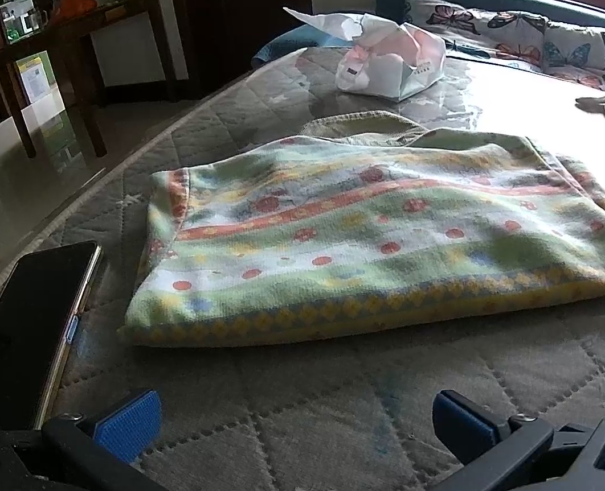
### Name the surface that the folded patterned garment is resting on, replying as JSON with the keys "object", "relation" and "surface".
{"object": "folded patterned garment", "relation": "on", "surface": "grey quilted cover"}

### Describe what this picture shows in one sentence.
A folded pastel garment with stripes and dots lies on a grey quilted surface, with a dark phone to its left, a white and pink tissue pack behind it and two gripper fingers with blue pads in the foreground.

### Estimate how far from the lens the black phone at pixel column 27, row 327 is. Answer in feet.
0.7 feet.

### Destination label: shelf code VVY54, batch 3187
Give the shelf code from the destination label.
VVY54

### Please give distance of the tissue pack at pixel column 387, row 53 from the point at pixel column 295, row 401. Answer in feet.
1.2 feet.

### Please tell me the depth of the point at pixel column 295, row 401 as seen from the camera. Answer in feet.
0.6 feet.

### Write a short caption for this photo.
A gripper facing a folded striped and dotted garment on a quilted cover.

